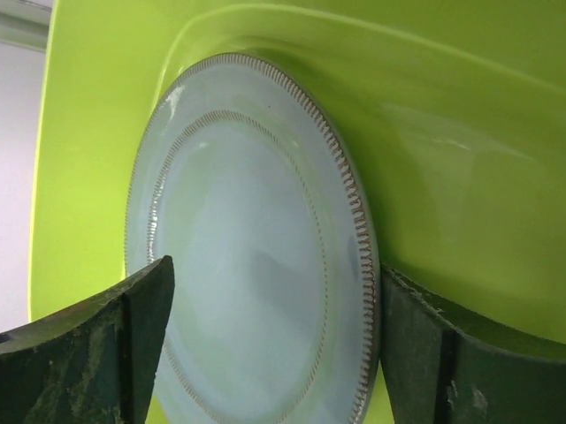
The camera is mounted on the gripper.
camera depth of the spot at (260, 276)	180 millimetres
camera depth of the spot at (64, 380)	71 millimetres
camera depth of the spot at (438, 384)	86 millimetres
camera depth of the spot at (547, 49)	101 millimetres
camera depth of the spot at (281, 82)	149 millimetres
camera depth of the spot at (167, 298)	139 millimetres
